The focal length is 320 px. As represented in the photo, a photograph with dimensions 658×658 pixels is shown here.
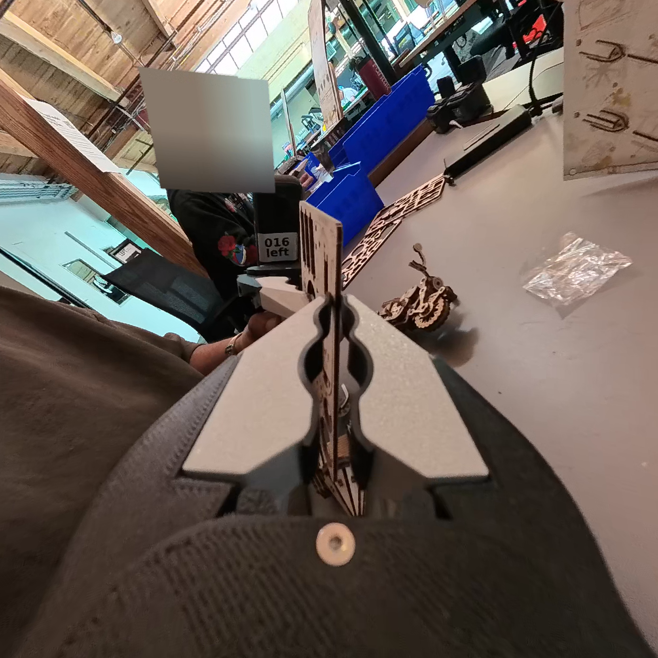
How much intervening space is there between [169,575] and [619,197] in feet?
1.221

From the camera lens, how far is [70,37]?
3669 millimetres

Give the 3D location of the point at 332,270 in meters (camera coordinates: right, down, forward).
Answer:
(0.002, -0.027, 0.146)

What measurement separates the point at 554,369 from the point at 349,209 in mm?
541

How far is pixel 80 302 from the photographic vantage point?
0.899 meters

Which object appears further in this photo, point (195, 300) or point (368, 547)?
point (195, 300)

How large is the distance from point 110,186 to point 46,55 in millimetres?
3033

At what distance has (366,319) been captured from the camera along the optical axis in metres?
0.113

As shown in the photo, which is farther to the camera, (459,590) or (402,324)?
(402,324)

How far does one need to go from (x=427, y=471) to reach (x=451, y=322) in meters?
0.265

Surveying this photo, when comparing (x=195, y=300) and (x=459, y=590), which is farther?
(x=195, y=300)

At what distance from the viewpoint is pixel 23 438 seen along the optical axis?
0.227 m

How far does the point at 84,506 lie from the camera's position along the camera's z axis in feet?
0.712

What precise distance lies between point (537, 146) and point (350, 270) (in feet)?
1.036

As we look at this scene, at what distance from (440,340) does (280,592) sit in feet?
0.921

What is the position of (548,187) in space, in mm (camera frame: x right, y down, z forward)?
(238, -153, 334)

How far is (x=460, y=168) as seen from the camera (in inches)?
20.11

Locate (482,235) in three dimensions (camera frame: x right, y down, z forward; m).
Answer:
(0.179, -0.109, 0.363)

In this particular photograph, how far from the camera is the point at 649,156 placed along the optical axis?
246mm

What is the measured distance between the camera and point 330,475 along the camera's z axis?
23.8 cm

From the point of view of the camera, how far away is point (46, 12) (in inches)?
127.66

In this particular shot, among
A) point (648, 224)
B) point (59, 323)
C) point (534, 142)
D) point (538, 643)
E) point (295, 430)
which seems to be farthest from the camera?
point (534, 142)

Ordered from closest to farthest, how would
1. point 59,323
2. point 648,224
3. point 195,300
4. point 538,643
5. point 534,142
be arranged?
1. point 538,643
2. point 648,224
3. point 59,323
4. point 534,142
5. point 195,300
